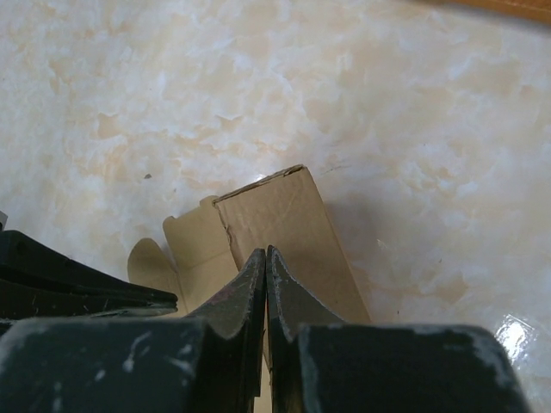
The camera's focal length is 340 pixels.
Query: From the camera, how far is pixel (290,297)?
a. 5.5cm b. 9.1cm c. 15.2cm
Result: b.
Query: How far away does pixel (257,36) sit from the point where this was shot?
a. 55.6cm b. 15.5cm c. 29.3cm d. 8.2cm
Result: c.
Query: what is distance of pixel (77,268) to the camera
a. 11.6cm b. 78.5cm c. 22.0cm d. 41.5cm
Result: c.
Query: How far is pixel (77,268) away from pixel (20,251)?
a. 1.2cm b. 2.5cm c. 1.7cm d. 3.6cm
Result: d.
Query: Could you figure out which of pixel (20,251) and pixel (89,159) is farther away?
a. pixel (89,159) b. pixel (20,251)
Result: a.
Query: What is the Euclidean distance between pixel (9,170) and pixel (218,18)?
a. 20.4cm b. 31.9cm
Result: b.
